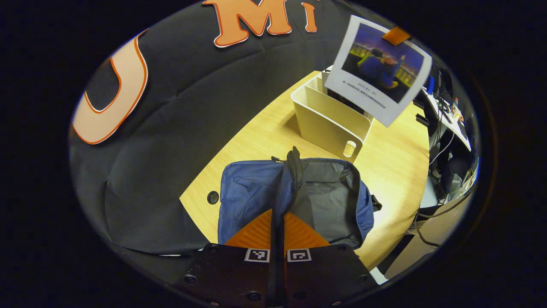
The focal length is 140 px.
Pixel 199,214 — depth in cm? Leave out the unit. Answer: 43.2
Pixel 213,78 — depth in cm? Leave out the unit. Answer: 31.2
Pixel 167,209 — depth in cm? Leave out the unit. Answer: 38.8
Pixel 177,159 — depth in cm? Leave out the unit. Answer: 38.3
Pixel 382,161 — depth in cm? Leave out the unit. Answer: 36.3
